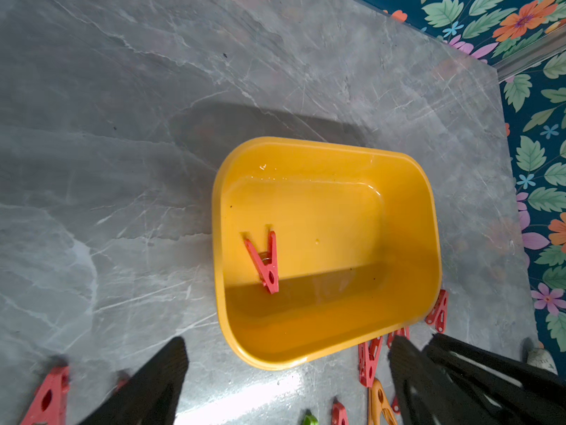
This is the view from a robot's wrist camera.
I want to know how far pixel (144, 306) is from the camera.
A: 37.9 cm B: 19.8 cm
B
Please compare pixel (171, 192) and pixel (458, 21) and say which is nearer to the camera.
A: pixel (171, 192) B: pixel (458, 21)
A
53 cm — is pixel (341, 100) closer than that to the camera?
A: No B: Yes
B
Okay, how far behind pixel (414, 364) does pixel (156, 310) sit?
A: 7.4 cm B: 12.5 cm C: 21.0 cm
B
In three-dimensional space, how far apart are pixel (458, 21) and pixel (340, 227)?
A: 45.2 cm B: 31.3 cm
A
